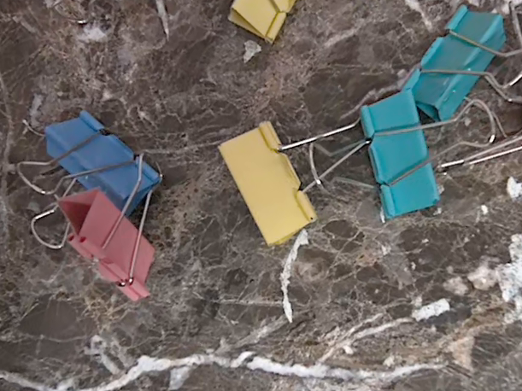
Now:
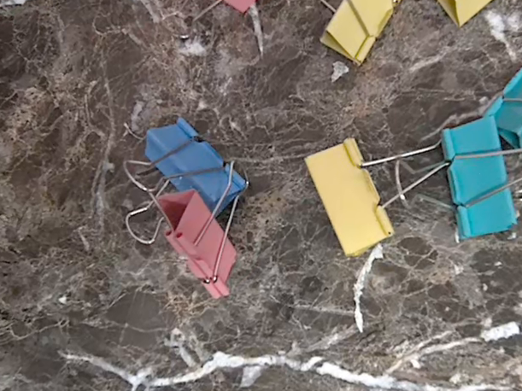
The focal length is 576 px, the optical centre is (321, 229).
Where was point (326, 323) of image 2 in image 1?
[254, 316]
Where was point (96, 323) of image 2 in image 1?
[8, 338]
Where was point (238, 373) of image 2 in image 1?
[166, 376]
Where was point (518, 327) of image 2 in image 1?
[448, 303]
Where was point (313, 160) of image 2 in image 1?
[227, 148]
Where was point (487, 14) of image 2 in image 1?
out of view
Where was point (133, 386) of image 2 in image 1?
out of view
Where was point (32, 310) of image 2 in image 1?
out of view
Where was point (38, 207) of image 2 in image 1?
out of view
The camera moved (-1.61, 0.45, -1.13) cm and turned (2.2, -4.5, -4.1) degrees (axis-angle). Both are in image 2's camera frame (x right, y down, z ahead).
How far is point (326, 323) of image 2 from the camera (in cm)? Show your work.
Same point in image 1: (254, 316)
Lens distortion: small, but non-square pixels can throw off triangulation
Estimated depth ≈ 29.2 cm
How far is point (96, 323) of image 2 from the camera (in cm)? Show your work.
Same point in image 1: (8, 338)
Lens distortion: small, but non-square pixels can throw off triangulation
Estimated depth ≈ 30.8 cm
